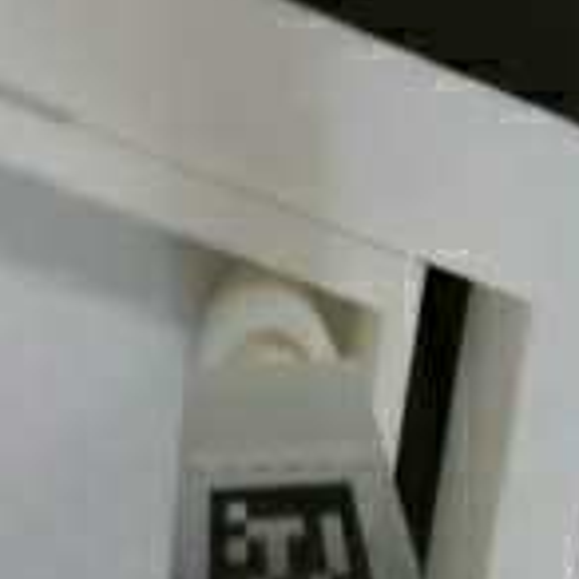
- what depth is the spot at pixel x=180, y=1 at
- 11.4 cm
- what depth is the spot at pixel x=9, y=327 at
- 14.3 cm
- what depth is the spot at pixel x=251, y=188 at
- 11.9 cm
